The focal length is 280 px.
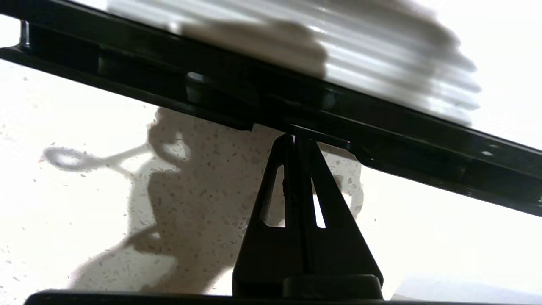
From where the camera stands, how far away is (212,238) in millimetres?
182

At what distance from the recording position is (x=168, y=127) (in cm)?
15.6

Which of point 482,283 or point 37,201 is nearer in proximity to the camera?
point 37,201

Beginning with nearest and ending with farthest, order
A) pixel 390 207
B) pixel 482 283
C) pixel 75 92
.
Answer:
pixel 75 92, pixel 390 207, pixel 482 283

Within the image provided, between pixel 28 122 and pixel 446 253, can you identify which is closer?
pixel 28 122

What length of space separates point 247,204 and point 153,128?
72 millimetres

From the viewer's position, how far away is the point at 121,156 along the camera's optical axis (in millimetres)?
161

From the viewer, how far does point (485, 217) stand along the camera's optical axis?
0.612 feet

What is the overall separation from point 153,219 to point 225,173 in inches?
2.26

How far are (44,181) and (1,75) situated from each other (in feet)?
0.201

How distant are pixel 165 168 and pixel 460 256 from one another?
21.6 centimetres

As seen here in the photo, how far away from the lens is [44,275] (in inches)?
7.40

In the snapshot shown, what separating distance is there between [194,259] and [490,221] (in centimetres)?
20.6

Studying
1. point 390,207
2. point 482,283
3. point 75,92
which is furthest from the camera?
point 482,283

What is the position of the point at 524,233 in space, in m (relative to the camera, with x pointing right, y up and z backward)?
(0.180, -0.057, -0.194)

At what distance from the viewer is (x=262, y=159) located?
164 mm

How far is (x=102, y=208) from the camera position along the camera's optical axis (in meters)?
0.171

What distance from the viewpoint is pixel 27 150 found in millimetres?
157

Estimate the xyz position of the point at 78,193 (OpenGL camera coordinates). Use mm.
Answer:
(-119, -24, -167)

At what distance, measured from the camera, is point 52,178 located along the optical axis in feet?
0.536

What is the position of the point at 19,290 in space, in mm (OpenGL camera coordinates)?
(-178, -96, -191)

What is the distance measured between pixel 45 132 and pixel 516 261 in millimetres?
330

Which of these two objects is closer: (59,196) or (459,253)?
(59,196)
